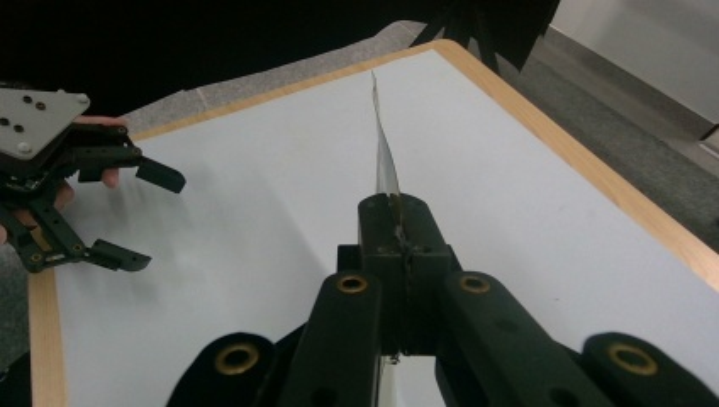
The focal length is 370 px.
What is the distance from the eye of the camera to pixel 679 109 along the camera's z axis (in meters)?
1.321

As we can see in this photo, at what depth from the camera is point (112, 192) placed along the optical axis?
36.9 centimetres

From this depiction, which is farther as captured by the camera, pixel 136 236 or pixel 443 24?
pixel 443 24

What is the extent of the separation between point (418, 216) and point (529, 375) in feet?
0.170

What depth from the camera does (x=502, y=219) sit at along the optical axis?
0.363m

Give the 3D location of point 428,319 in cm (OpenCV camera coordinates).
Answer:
(1.5, 2.5, 8.0)

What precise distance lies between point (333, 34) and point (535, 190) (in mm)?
1069

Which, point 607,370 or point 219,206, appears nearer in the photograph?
point 607,370

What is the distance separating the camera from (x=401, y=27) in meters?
1.633

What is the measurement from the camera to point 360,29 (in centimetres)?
130.3

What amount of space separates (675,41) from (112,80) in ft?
5.767

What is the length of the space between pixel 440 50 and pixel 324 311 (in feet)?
1.864

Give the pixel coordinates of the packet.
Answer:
[384, 160]

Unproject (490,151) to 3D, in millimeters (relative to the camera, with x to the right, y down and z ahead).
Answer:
(148, -58, 414)

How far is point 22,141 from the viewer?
22.4 centimetres

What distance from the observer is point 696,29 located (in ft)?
3.913

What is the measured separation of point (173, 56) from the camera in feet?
3.235

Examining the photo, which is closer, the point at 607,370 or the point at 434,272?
the point at 607,370
